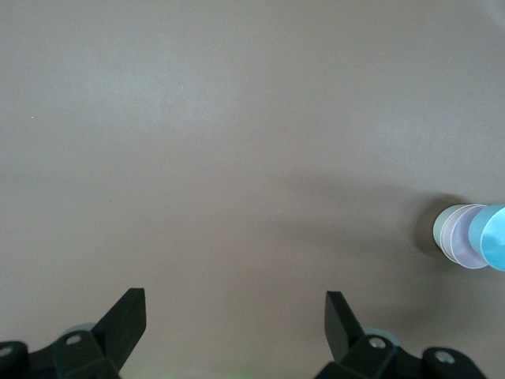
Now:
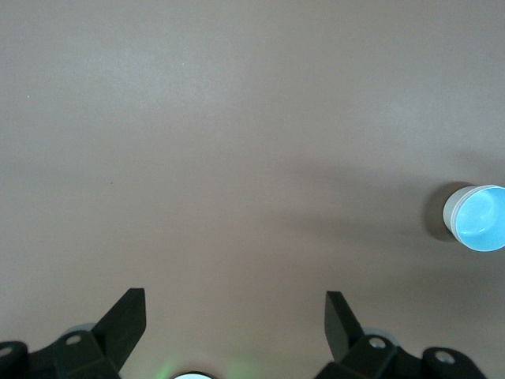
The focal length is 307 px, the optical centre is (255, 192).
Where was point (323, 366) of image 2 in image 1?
on the gripper
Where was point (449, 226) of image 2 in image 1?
[438, 242]
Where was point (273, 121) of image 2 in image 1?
[270, 140]
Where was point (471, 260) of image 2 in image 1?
[460, 276]
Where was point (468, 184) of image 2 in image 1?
[456, 202]
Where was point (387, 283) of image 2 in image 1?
[379, 297]
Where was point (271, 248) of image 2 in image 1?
[268, 262]
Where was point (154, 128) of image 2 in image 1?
[157, 145]
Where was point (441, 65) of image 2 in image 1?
[429, 90]
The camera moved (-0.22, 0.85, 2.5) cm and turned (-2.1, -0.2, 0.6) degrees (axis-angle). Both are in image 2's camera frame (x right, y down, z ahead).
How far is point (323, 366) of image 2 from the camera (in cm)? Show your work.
In image 1: it moves with the camera, so can't triangulate
Estimated depth ≈ 65.0 cm
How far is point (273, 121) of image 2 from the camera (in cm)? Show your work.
In image 1: (270, 140)
Lens distortion: small
Corrected for the turn = (270, 140) rotated by (2.1, 0.2, -0.6) degrees = (271, 128)
Parallax in y = 128 - 121 = 7 px, too small to triangulate
Estimated depth ≈ 55.3 cm
